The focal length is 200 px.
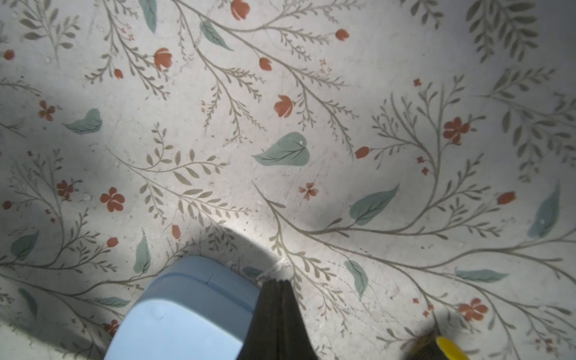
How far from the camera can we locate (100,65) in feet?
0.41

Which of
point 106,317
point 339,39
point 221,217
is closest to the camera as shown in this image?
point 339,39

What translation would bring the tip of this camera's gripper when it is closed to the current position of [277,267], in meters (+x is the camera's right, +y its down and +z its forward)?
(-0.002, 0.006, 0.040)

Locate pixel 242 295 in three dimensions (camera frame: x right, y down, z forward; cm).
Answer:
(-2.3, 6.9, 12.5)

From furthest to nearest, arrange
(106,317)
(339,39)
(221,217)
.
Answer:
1. (106,317)
2. (221,217)
3. (339,39)

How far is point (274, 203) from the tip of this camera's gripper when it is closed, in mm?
49

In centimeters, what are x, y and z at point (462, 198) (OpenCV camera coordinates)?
(10.8, 1.2, 11.8)

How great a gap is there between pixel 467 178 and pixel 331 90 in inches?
3.62

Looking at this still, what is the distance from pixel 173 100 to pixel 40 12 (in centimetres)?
9.6

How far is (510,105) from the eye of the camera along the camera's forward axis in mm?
109

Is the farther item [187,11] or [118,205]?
[118,205]

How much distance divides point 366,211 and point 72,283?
0.718 feet

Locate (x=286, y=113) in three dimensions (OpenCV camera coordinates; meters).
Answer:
(0.004, -0.035, 0.120)

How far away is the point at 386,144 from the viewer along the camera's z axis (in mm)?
118

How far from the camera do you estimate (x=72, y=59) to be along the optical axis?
0.13 meters

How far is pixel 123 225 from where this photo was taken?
0.14 metres

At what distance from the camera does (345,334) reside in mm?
138

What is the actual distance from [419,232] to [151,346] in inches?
6.42

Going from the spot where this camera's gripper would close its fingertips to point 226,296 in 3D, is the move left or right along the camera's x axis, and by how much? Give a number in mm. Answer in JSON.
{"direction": "left", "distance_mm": 31}

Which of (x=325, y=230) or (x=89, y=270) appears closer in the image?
(x=325, y=230)

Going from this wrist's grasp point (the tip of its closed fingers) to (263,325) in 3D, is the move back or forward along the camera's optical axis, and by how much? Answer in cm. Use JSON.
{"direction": "back", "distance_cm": 2.8}

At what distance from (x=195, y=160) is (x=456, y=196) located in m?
0.16

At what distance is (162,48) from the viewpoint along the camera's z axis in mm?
121

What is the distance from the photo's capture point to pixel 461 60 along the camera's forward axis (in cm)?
10.8

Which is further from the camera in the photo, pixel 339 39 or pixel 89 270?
pixel 89 270

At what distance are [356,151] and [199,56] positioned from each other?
0.352 ft

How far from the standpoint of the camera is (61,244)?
0.15 meters
